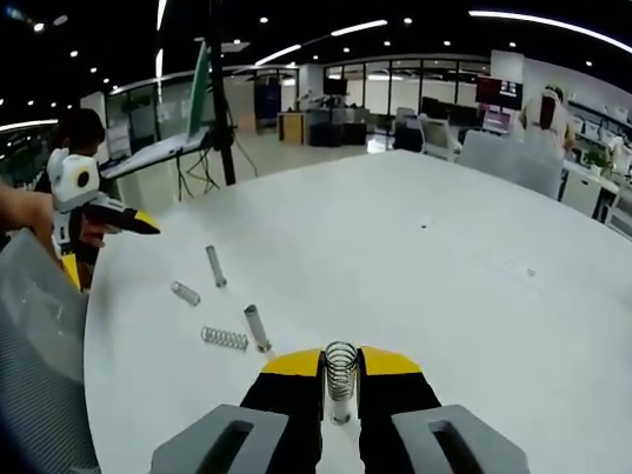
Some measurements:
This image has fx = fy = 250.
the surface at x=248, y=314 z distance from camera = 20.1 centimeters.
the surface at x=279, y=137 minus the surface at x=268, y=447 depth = 552.5 centimeters.
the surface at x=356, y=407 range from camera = 17.6 centimeters.
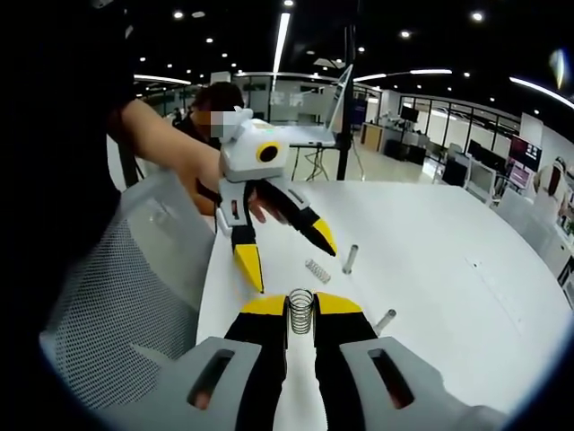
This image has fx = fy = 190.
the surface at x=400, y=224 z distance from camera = 44.3 centimeters.
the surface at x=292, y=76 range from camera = 465.6 centimeters.
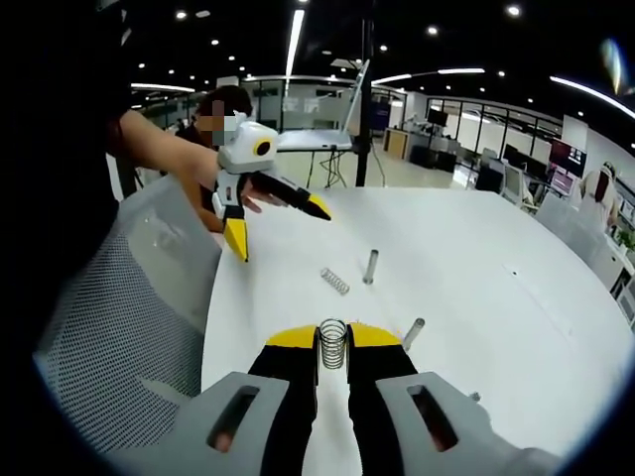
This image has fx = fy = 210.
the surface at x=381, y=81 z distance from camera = 476.2 centimeters.
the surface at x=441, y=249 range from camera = 39.8 centimeters.
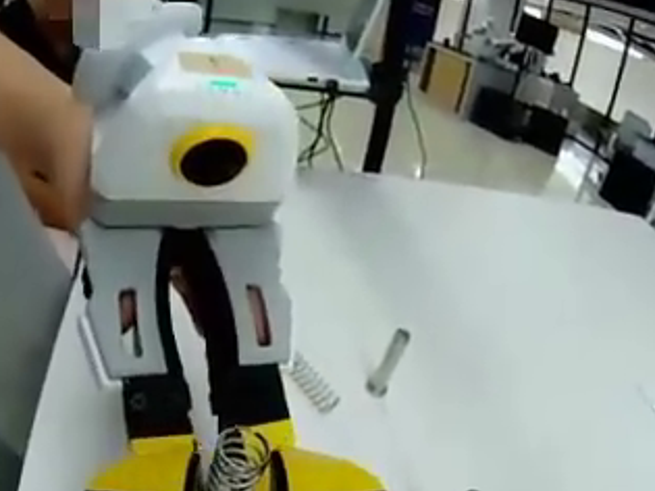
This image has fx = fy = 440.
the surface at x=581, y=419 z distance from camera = 33.5 centimeters.
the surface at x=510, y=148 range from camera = 464.6 centimeters.
